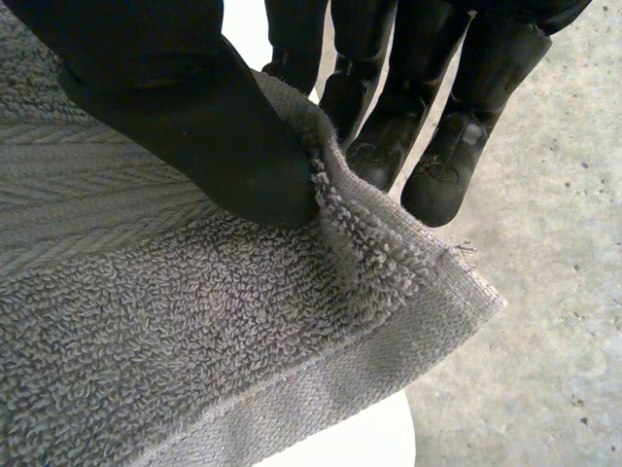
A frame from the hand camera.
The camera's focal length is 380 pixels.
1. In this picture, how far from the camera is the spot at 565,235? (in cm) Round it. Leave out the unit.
46
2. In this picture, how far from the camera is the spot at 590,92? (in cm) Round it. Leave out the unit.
43
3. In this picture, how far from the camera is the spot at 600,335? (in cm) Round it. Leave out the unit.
45
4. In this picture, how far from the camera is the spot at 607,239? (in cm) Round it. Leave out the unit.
44
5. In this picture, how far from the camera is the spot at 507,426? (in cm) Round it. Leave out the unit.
50
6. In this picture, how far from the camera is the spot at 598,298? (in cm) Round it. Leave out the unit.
45
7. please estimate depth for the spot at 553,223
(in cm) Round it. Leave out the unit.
46
